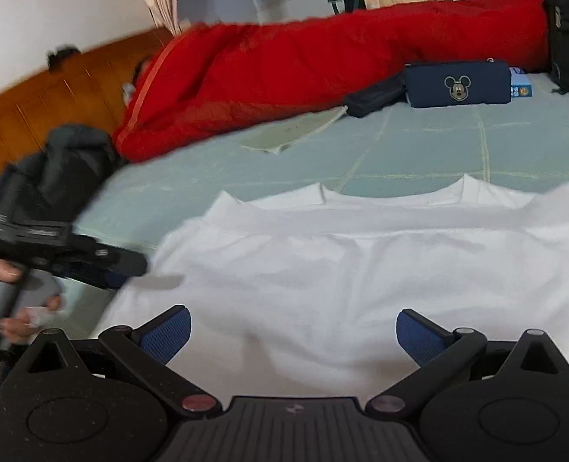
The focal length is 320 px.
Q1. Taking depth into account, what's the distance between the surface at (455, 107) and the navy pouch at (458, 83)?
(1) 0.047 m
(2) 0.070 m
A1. 1

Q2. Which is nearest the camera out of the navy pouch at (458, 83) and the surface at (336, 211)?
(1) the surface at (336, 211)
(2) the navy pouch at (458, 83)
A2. 1

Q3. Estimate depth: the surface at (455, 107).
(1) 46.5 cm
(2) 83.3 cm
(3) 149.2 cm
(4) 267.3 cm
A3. 1

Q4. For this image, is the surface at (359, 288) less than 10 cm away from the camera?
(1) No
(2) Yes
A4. 1

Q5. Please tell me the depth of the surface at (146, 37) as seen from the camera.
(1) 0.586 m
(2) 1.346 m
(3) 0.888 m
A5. 2

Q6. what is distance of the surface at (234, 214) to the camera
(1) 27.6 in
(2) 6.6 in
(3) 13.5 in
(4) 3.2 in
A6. 3

